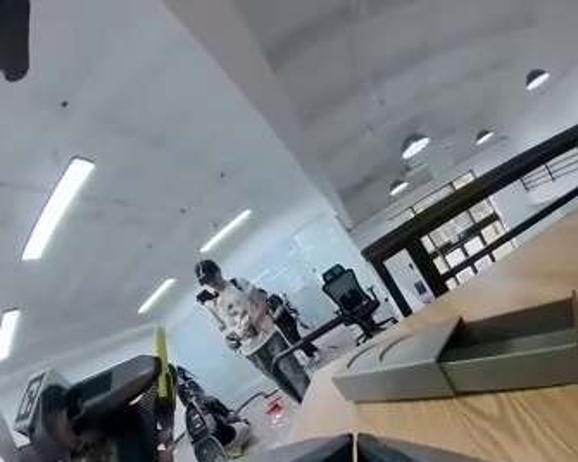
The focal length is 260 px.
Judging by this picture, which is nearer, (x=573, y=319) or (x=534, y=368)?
(x=534, y=368)

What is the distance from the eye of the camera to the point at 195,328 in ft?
18.874

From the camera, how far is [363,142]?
5.288 metres

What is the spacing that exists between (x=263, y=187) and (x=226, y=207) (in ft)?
2.773

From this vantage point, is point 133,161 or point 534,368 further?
point 133,161

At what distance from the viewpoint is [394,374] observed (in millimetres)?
313

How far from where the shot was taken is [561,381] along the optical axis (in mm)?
136

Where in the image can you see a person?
(240,318)

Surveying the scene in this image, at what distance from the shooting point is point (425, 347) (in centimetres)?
30.8

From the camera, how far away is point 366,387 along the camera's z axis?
364 mm

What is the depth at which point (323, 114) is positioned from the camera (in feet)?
14.606

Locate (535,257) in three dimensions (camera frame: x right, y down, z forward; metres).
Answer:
(0.616, 0.027, 0.479)

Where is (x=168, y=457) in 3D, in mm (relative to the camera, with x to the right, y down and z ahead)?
(-135, 207, 192)

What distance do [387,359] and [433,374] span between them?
4.00 inches

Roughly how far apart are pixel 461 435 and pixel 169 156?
4.316 meters

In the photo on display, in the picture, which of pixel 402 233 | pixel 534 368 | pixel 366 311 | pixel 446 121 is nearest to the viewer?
pixel 534 368

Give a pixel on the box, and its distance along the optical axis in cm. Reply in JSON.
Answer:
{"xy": [470, 350], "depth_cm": 30.4}

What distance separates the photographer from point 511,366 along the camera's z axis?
0.181 meters

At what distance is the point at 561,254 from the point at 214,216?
5690 mm
